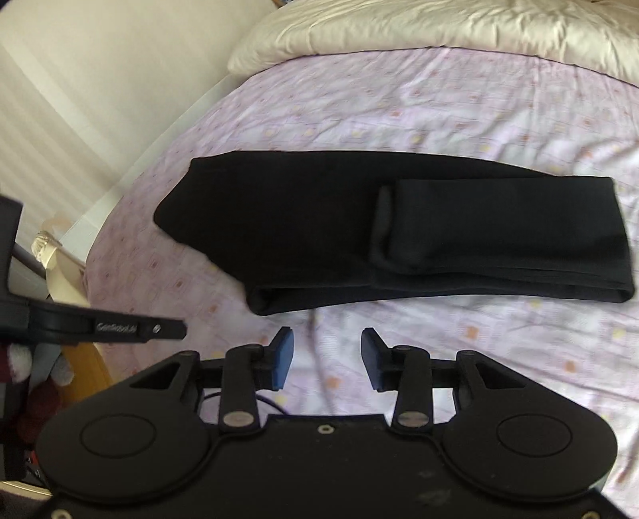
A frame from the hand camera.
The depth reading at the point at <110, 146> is 1081 mm.
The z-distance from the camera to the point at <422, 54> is 473 mm.
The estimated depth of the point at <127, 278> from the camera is 425 mm.
